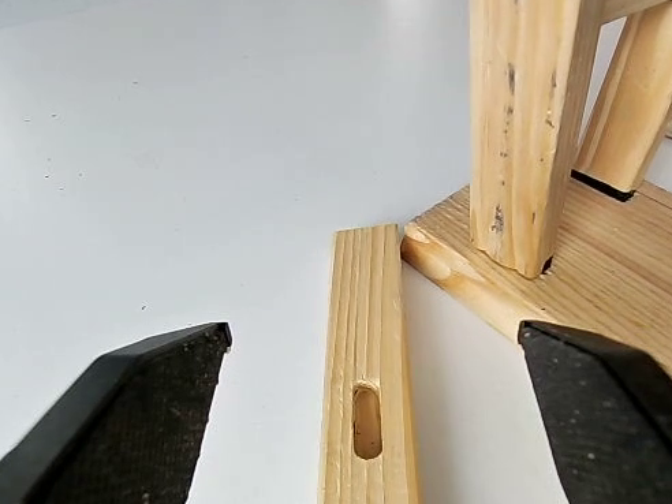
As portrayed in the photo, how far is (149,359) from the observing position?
7.0cm

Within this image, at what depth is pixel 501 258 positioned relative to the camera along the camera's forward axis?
19.7 centimetres

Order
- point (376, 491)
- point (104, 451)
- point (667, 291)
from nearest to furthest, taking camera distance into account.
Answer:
point (104, 451), point (376, 491), point (667, 291)

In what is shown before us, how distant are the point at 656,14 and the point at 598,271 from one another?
12.0 cm

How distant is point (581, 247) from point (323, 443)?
0.535ft

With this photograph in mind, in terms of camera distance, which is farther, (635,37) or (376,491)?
(635,37)

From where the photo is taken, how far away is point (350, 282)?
7.88 inches

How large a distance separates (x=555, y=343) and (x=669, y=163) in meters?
0.30

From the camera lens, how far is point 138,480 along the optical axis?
0.205 ft

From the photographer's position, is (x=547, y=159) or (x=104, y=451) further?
(x=547, y=159)

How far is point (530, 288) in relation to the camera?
0.19 m

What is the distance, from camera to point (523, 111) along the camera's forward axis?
6.19 inches

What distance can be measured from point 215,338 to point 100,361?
0.03m

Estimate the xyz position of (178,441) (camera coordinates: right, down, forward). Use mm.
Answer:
(-29, 35, 75)

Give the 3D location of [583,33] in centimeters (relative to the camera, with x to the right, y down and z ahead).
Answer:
(7.9, -6.9, 13.8)

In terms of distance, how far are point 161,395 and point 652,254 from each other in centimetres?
23.5

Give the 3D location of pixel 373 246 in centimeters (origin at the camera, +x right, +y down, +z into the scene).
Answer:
(2.0, -0.3, 21.7)

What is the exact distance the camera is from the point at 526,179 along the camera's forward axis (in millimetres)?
169

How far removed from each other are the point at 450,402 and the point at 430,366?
0.02 metres

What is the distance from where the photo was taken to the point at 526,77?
15.1cm

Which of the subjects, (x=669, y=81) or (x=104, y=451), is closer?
(x=104, y=451)

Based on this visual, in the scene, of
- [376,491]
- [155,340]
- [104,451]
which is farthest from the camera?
[376,491]

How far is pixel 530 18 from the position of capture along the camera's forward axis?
0.14 metres
